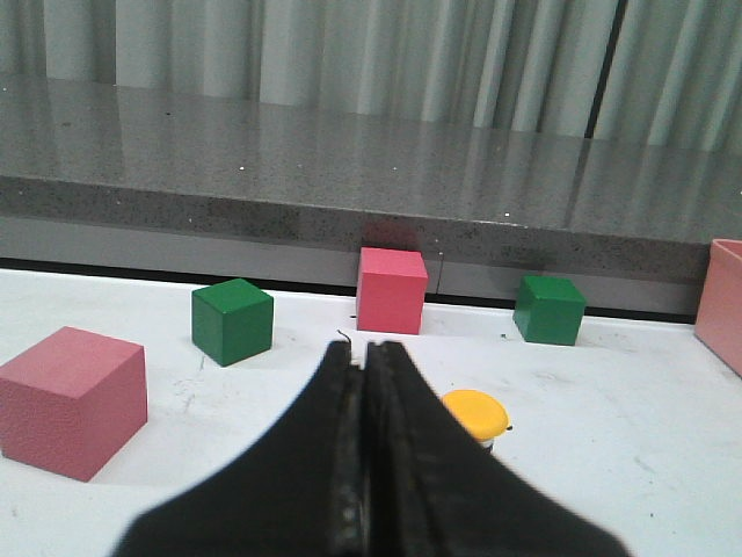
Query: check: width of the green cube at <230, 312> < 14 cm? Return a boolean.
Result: True
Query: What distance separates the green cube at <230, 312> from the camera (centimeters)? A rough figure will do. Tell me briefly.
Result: That's 44 cm.
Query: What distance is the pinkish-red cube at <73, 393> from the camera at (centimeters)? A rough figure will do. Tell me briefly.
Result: It's 31 cm away.
